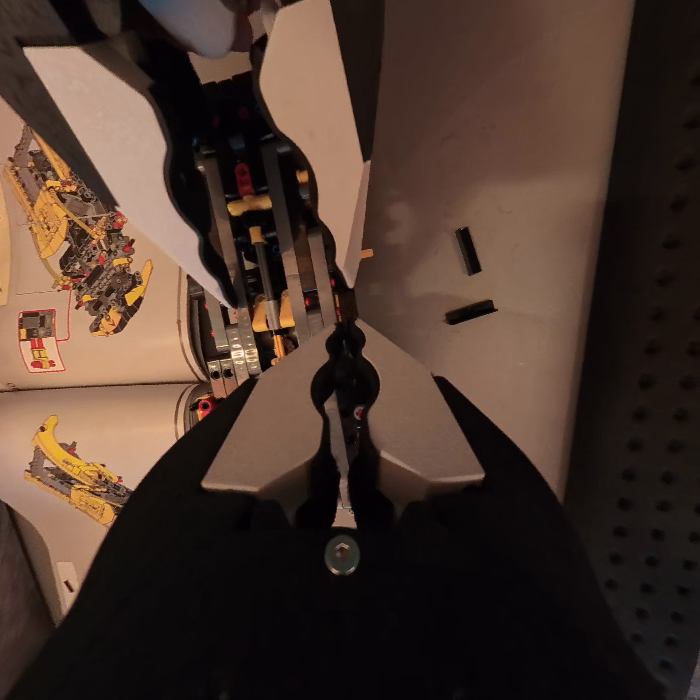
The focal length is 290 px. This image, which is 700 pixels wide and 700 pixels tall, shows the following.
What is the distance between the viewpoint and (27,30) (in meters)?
0.070

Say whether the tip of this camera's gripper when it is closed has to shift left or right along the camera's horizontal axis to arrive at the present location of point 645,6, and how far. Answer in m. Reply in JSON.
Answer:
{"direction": "right", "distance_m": 0.168}

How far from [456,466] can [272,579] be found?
0.144ft

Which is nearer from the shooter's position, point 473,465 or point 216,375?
point 473,465

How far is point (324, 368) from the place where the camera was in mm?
100

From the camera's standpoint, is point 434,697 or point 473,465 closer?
point 434,697

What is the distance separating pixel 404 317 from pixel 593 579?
178 mm

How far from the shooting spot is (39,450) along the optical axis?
0.214 m

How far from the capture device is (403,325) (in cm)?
21.7

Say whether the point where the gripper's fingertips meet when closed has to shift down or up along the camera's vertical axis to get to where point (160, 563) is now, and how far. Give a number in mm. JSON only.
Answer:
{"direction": "down", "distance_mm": 52}

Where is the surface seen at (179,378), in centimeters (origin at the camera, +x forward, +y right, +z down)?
(22.7, -13.1, 2.2)

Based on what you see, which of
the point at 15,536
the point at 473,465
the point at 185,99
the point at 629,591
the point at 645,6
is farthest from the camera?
the point at 15,536

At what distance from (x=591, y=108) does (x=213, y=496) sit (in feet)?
0.929

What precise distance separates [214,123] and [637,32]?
0.811 feet

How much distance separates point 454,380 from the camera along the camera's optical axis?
0.220m

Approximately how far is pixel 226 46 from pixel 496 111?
0.172 meters

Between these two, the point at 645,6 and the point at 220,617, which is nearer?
the point at 220,617

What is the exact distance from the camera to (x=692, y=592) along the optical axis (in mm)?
206

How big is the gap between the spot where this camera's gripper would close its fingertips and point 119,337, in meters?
0.182

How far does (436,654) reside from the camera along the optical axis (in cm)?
4.0

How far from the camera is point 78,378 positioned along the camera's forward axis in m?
0.229

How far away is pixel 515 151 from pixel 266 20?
176 mm

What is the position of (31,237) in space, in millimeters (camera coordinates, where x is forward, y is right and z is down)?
(229, -248, -88)

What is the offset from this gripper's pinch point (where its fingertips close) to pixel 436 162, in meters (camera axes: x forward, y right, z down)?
(0.045, 0.058, -0.112)

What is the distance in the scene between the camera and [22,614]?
27.4 cm

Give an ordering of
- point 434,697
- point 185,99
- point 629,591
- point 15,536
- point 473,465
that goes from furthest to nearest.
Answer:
point 15,536 → point 629,591 → point 185,99 → point 473,465 → point 434,697

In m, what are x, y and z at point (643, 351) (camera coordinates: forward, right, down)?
(0.185, 0.185, 0.001)
